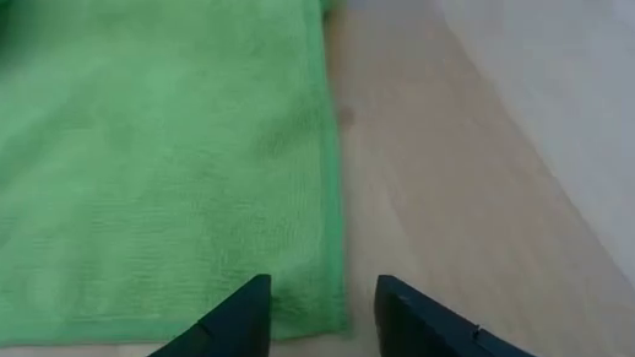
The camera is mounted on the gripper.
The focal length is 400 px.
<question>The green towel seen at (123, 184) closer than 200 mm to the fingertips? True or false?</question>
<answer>true</answer>
